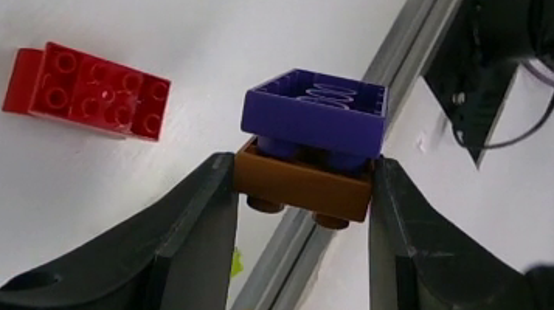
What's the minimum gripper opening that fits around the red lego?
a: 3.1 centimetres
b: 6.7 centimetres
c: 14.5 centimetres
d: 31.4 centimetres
a: 3.1 centimetres
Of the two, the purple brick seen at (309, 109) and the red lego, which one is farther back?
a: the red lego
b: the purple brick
a: the red lego
